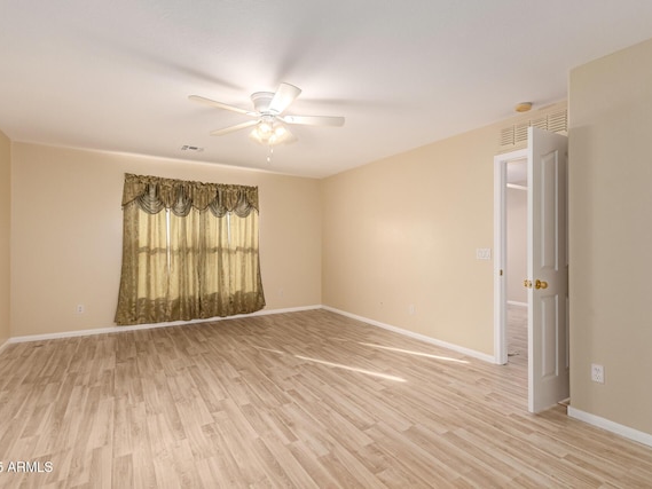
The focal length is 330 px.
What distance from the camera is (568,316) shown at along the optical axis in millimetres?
2676

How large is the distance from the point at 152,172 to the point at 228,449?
457 cm

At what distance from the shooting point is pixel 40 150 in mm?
4729

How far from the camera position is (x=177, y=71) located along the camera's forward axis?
2.60 metres

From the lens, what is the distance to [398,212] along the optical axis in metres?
4.98

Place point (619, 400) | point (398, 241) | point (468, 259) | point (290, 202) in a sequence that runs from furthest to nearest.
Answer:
point (290, 202)
point (398, 241)
point (468, 259)
point (619, 400)

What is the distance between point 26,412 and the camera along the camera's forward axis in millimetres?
2679

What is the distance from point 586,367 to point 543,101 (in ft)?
7.79

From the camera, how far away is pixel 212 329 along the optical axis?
5.28m

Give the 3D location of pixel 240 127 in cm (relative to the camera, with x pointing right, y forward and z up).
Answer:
(-78, 306, 107)

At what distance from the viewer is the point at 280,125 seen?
315cm

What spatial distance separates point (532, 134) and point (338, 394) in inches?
104

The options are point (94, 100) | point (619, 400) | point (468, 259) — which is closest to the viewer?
point (619, 400)

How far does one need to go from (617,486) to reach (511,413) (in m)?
0.80

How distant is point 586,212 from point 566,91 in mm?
1192

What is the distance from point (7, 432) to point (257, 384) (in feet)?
5.76

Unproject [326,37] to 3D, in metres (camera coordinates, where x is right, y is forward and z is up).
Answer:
(0.00, 2.14, 1.34)

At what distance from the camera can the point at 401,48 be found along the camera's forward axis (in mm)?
2248

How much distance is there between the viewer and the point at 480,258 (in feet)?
12.5

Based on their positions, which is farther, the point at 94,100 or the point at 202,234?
the point at 202,234

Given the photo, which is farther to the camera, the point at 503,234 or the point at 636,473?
the point at 503,234

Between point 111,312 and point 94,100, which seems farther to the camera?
point 111,312

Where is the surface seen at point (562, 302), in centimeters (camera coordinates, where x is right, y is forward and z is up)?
(199, 272, -49)
